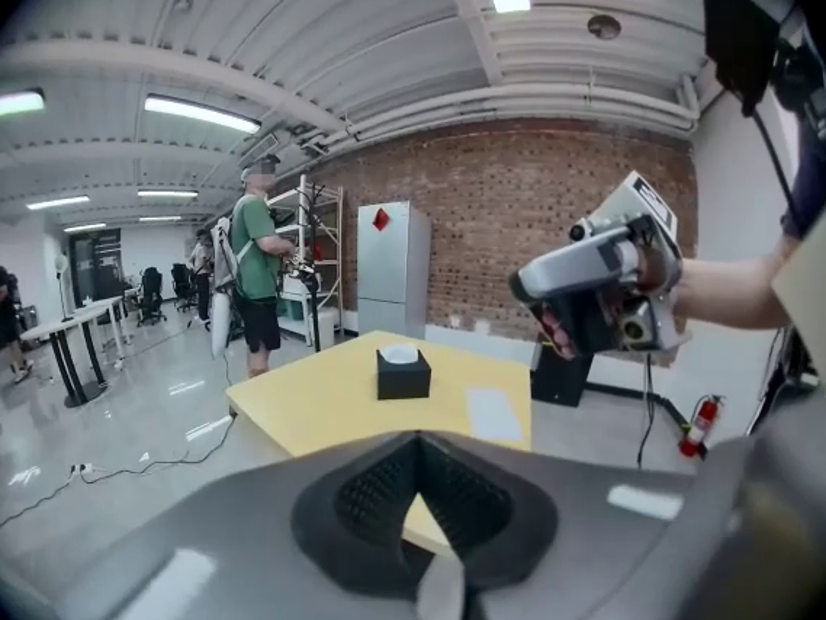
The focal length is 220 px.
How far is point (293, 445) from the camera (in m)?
0.301
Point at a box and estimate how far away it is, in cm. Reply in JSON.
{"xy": [404, 373], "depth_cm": 43.9}
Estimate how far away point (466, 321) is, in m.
2.194
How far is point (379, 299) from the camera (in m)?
1.922
